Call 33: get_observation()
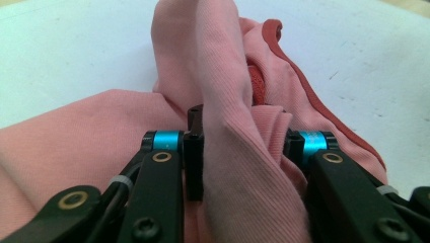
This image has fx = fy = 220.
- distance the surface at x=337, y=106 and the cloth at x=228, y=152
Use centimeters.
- 11.8 cm.
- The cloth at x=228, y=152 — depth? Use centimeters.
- 7.1 cm.
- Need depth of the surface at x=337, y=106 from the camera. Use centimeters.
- 15.4 cm.
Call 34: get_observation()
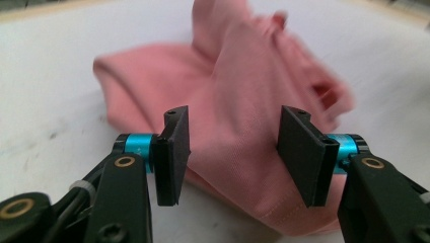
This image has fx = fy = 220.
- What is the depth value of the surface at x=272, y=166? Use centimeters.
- 9.6 cm.
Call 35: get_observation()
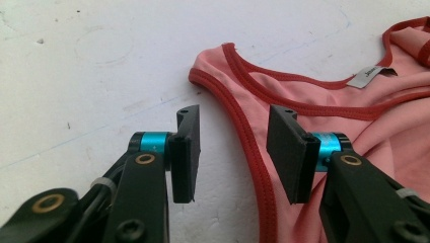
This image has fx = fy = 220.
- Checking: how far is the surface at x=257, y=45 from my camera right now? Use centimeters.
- 22.1 cm.
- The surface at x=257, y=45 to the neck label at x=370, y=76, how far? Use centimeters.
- 10.6 cm.
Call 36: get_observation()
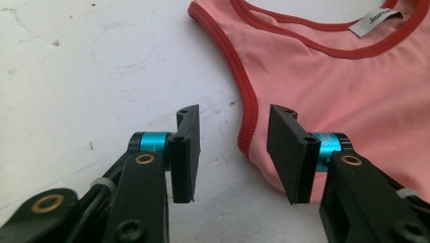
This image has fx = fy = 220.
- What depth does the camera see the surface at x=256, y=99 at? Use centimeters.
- 14.2 cm.
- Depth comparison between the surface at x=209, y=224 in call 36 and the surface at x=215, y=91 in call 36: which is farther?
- The surface at x=215, y=91 in call 36.
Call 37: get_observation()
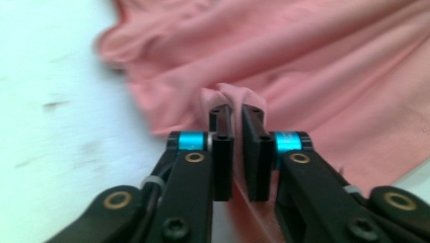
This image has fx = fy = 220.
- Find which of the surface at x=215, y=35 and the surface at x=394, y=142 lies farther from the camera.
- The surface at x=215, y=35.
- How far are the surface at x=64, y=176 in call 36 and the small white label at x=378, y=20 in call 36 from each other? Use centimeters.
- 27.4 cm.
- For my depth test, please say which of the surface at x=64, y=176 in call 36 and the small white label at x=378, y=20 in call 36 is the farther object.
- The small white label at x=378, y=20 in call 36.
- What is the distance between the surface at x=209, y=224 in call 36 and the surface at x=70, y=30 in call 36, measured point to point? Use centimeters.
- 18.9 cm.
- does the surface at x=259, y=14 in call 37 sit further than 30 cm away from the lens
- No.
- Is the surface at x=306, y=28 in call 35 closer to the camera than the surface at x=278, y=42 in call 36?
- No.
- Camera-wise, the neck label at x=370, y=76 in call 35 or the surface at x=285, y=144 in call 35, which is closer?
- The surface at x=285, y=144 in call 35.
